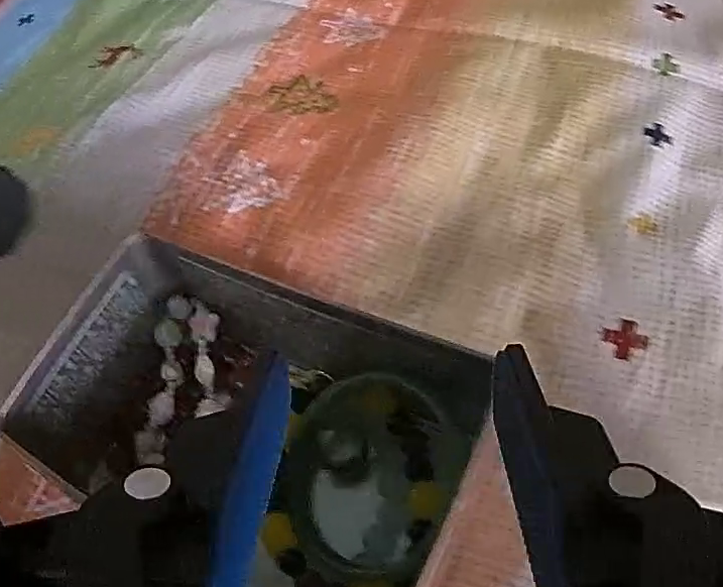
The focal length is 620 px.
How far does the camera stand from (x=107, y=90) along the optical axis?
13.81 inches

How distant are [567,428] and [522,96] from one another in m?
0.261

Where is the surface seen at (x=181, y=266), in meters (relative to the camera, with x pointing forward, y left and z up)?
(0.220, 0.066, 0.009)

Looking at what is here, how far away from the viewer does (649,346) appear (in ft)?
0.783

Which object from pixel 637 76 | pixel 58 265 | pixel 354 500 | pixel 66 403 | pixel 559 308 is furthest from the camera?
pixel 637 76

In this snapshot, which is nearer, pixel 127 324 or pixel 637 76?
pixel 127 324

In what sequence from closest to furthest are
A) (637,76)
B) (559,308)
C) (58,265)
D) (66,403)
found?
(66,403)
(559,308)
(58,265)
(637,76)

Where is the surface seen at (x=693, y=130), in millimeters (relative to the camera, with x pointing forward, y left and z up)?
(290, -177, 84)

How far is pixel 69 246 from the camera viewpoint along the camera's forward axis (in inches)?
11.47

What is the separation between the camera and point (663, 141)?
288 millimetres

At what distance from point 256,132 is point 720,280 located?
0.245 meters

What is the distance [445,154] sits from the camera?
30.1 centimetres

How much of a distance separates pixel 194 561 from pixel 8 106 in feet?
1.286

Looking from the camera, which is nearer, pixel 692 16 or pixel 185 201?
pixel 185 201

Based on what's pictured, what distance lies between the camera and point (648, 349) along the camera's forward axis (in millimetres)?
238

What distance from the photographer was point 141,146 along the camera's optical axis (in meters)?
0.321

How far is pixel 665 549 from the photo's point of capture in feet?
0.212

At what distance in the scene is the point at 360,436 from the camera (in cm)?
23.0

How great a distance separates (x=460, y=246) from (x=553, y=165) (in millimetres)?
68

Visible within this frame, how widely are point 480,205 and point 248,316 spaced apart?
0.124 meters

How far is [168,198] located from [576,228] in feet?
0.655

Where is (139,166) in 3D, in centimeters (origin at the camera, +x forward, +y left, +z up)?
(31.4, 12.0, 6.5)

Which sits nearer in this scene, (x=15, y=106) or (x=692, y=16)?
(x=692, y=16)
